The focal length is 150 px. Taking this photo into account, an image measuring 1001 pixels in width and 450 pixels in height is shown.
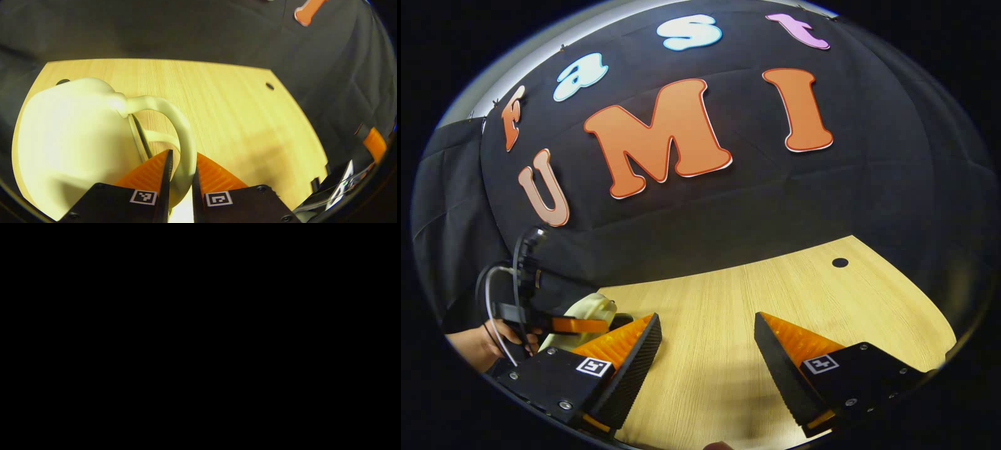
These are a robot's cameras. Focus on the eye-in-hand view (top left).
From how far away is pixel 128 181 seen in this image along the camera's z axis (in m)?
0.09

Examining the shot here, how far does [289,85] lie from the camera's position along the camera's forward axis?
1.02 metres

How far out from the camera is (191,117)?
472mm

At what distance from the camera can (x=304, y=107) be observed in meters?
1.22
